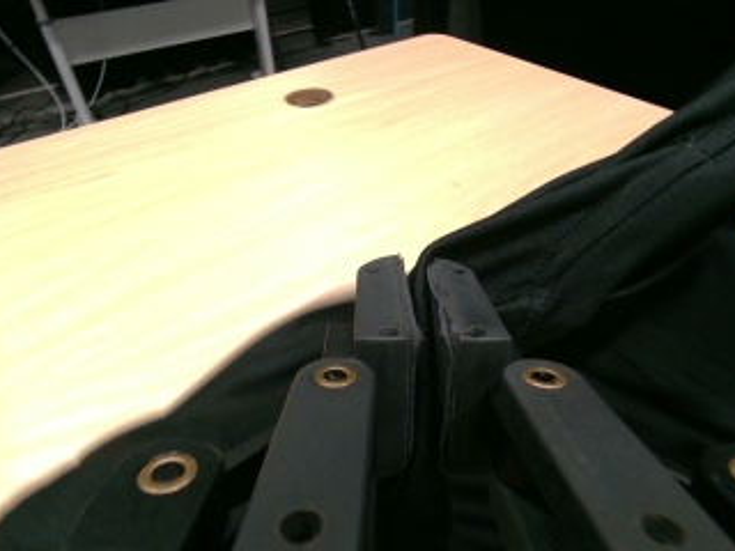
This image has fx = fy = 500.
The distance from the camera to the surface at <341, 393> is 0.068 m.
Relative to the camera, the surface at <143, 361> sits at a depth of 0.261 m.
The distance from the camera to the surface at <5, 520> is 0.202 m.
The surface at <483, 373> has a depth from the camera of 0.079 m.
The real-world distance between the surface at <189, 345> and the surface at <5, 520> is approximately 0.105 m.
From where the picture was taken, the surface at <26, 467> is about 0.219 m away.
